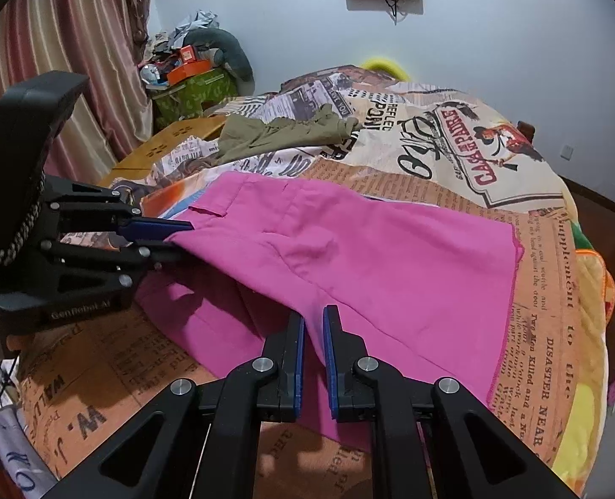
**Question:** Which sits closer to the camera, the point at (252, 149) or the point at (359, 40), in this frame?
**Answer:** the point at (252, 149)

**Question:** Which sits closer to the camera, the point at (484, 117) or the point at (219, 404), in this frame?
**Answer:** the point at (219, 404)

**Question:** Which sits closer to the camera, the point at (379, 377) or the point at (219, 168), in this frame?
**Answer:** the point at (379, 377)

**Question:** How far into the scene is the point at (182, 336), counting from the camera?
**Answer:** about 6.1 inches

